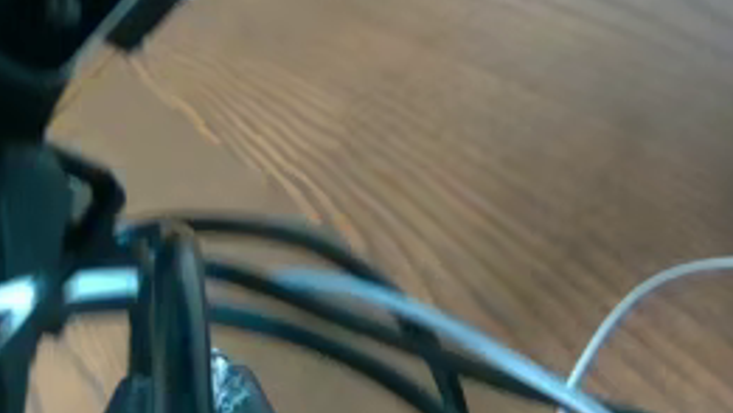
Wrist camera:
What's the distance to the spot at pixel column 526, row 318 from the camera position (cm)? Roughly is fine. 48 centimetres
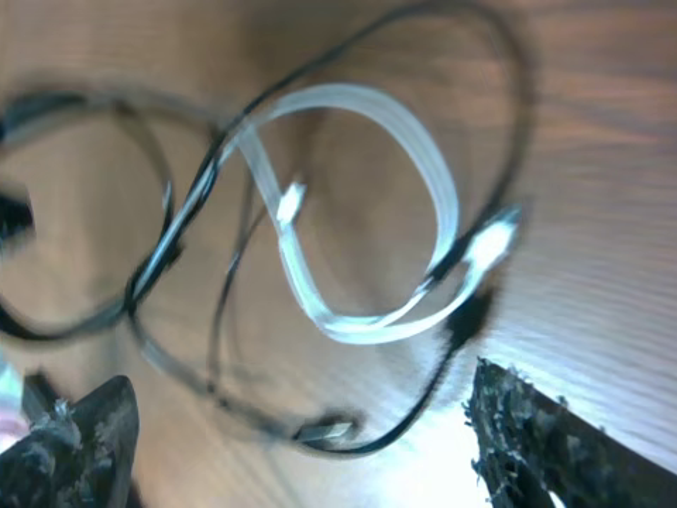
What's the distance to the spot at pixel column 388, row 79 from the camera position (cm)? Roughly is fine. 26 centimetres
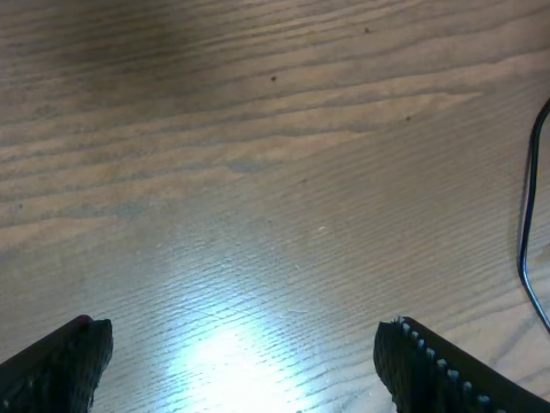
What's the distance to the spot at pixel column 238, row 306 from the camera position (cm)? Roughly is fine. 26 centimetres
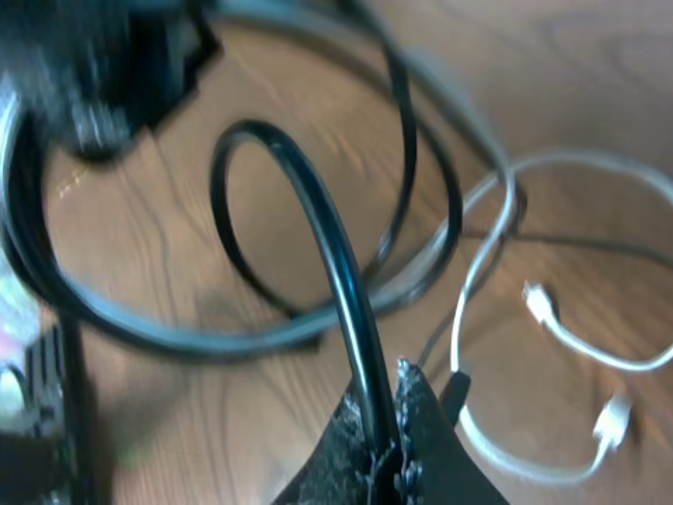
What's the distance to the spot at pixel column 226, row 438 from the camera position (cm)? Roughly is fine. 40 centimetres
